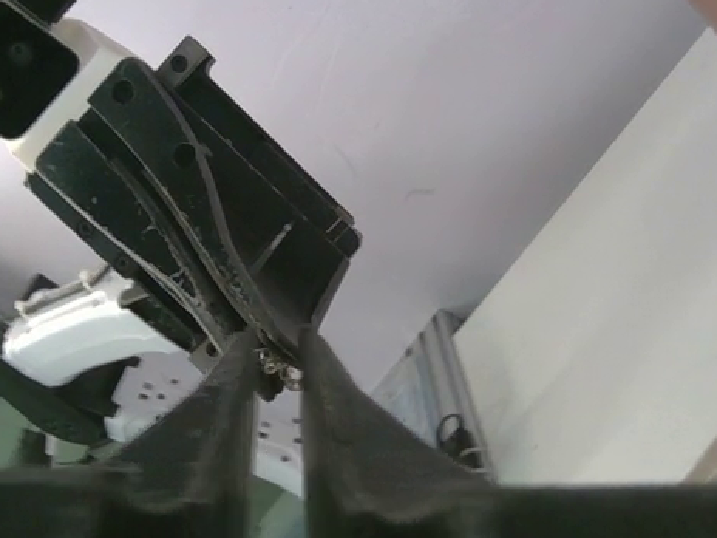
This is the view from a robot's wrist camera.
**Quick one: depth of point (609, 337)?**
583 millimeters.

**Point (705, 354) vs point (285, 506): is the first one nearer the camera?**
Yes.

**Roughly how far is point (608, 455) from point (461, 439) in the actual scene?**
177 millimeters.

**So how far away from us is point (136, 130) in this picture?**
203 millimeters.

